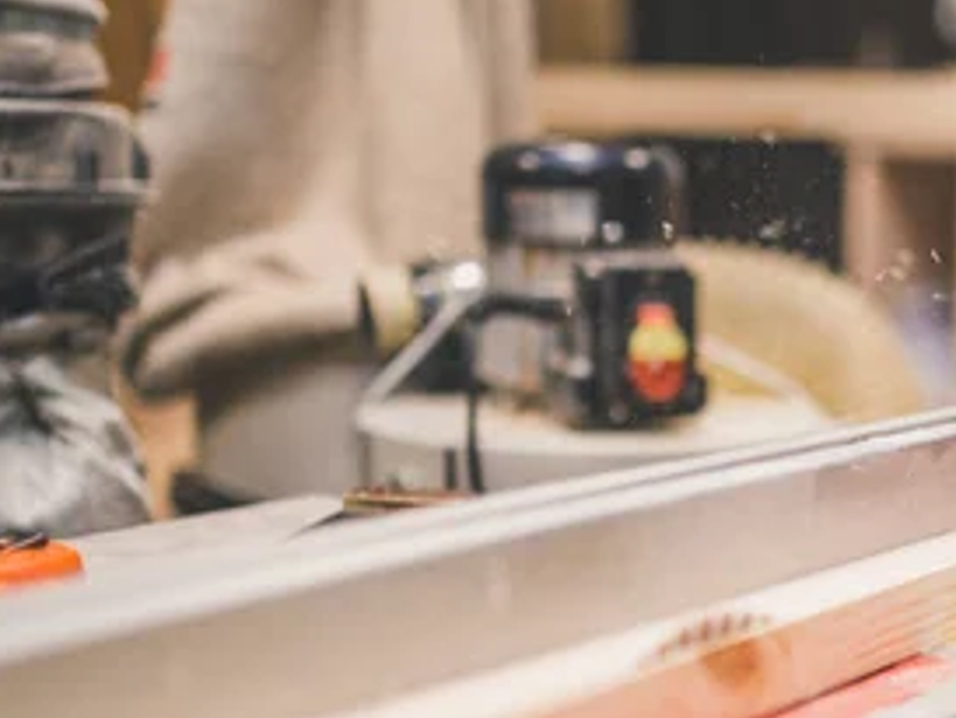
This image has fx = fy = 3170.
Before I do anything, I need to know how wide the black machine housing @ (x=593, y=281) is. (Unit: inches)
7.1 inches
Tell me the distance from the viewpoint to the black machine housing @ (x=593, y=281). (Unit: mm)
2584 millimeters
